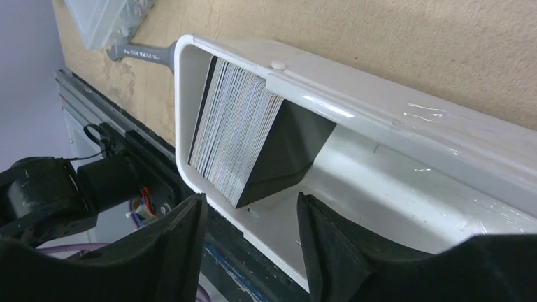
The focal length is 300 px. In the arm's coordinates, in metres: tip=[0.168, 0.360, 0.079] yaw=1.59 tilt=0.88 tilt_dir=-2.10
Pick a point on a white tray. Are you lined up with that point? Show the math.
White tray: pixel (373, 117)
Spot straight below the gripper: (316, 158)
Error right in the image ≈ 0.051 m
Error up in the image ≈ 0.050 m
Image right, in the arm's axes = (cos(yaw), sin(yaw)) = (cos(1.59), sin(1.59)) = (-0.019, 1.000)
Image up, in the arm's axes = (-sin(yaw), cos(yaw)) = (-1.000, -0.019)
Move = error right × image right + error up × image up = 0.051 × (-0.019, 1.000) + 0.050 × (-1.000, -0.019) = (-0.051, 0.050) m
New position = tip + move = (0.168, 0.360) + (-0.051, 0.050) = (0.117, 0.410) m
Distance to move = √((-0.051)² + 0.050²) = 0.071 m
Lined up (within 0.02 m)? 0.071 ≥ 0.02, so no
